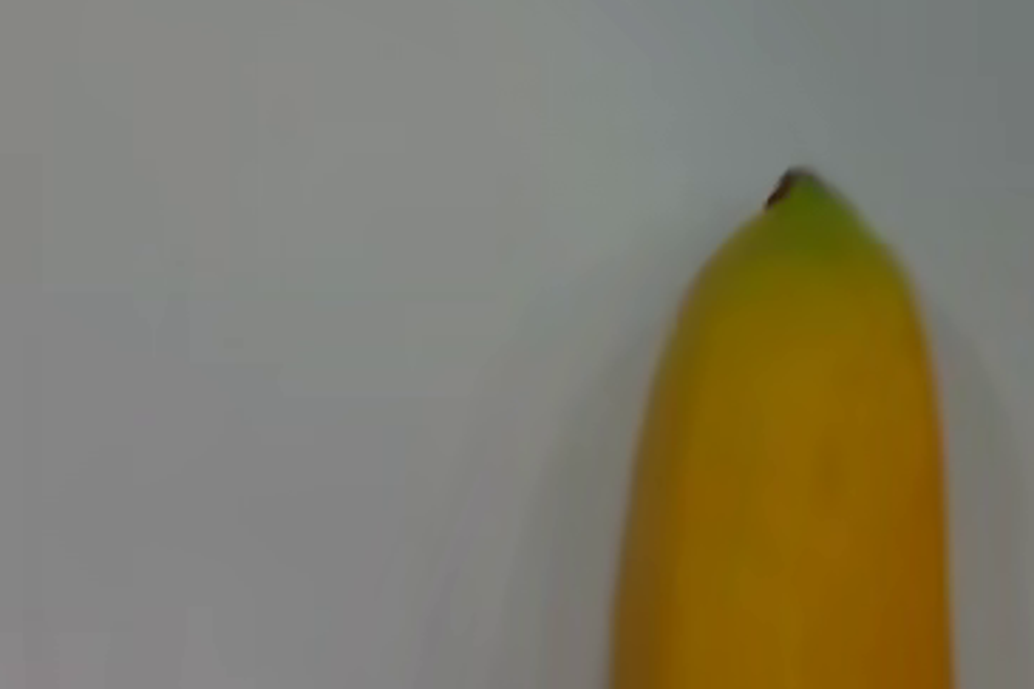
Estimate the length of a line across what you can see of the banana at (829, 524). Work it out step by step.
Real size ~ 3.5 cm
Endpoints: (627, 524), (944, 524)
Size in pixels = 944 - 627 = 317 px
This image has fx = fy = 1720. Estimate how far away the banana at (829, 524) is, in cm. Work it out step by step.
Depth = focal length * real size / size in pixels = 1720 * 3.5 / 317 = 19.0 cm
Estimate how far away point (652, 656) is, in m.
0.191
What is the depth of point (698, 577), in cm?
19.1
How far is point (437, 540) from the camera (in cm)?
23.0
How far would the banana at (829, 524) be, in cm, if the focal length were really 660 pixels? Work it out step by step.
Depth = focal length * real size / size in pixels = 660 * 3.5 / 317 = 7.3 cm
